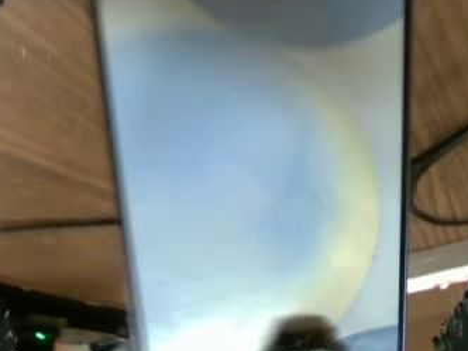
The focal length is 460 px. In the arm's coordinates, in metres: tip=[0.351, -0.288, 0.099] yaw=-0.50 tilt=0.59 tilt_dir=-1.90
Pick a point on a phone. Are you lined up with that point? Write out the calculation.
Phone: at (254, 45)
Going straight down, the gripper lands at: (220, 190)
Gap right in the picture ≈ 0.011 m
Gap up in the picture ≈ 0.023 m
Picture right, in the arm's axes = (cos(yaw), sin(yaw)) = (cos(-0.50), sin(-0.50)) = (0.878, -0.479)
Picture up, in the arm's axes = (-sin(yaw), cos(yaw)) = (0.479, 0.878)
Move = gap right × picture right + gap up × picture up = 0.011 × (0.878, -0.479) + 0.023 × (0.479, 0.878) = (0.021, 0.015) m
Target = tip + move = (0.351, -0.288) + (0.021, 0.015) = (0.372, -0.273) m
Length of the move = √(0.021² + 0.015²) = 0.026 m
Lined up (within 0.02 m)? 0.026 ≥ 0.02, so no
